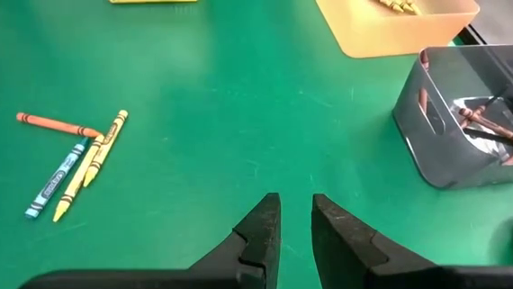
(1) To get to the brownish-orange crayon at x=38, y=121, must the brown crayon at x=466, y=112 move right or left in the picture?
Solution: left
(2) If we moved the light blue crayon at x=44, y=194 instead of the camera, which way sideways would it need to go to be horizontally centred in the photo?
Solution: right
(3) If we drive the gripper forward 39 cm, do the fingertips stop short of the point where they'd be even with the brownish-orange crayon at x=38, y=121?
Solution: no
